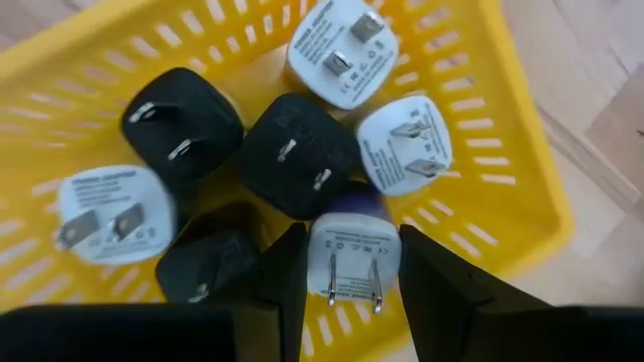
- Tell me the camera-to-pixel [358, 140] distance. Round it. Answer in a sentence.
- Looking through the camera, pixel [358, 140] is about 10 centimetres away.
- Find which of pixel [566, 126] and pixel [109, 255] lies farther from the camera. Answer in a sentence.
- When pixel [566, 126] and pixel [109, 255] are compared by camera distance, the farther is pixel [566, 126].
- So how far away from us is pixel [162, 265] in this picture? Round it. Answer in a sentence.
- From the lens, pixel [162, 265] is about 10 centimetres away.
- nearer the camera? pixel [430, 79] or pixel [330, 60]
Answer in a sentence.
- Out of pixel [430, 79] and pixel [330, 60], closest to the camera is pixel [330, 60].
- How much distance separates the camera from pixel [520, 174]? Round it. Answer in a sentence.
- Pixel [520, 174] lies at roughly 11 centimetres from the camera.
